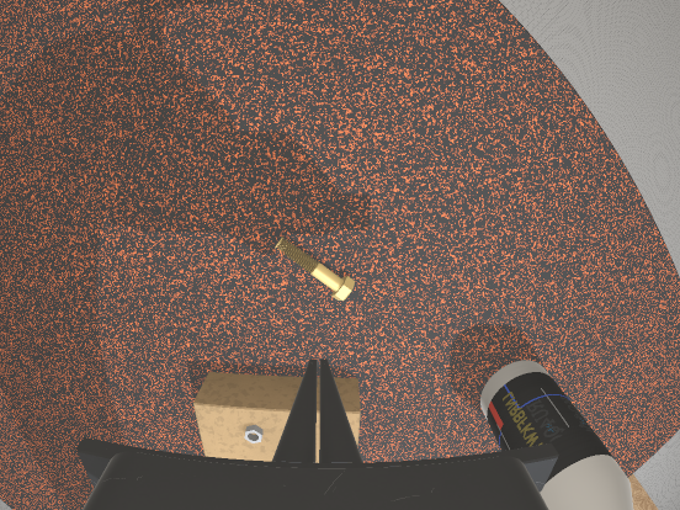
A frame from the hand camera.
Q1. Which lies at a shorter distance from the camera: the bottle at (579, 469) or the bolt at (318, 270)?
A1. the bottle

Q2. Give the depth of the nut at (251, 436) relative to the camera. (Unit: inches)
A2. approximately 8.0 in

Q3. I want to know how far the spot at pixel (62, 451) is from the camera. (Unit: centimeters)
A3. approximately 26.1 cm

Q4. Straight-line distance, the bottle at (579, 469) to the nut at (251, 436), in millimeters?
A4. approximately 175 mm

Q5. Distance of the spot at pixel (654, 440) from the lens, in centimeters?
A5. approximately 26.5 cm

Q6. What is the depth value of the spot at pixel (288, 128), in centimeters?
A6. approximately 19.3 cm

